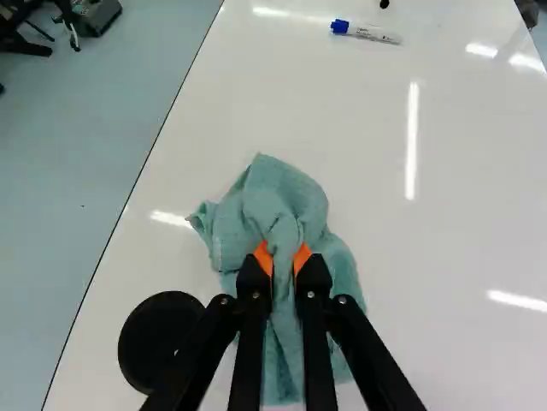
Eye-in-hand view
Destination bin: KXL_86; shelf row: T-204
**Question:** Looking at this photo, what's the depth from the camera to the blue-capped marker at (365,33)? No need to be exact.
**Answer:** around 340 mm

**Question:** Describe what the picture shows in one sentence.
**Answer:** A black gripper with orange tips is at a crumpled teal cloth on a glossy white table, with a round black disc nearby and a blue-capped marker farther away.

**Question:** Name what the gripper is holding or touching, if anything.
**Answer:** a crumpled teal cloth

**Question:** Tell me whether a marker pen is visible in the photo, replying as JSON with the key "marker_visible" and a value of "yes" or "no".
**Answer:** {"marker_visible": "yes"}

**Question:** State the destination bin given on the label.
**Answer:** The destination bin is KXL_86.

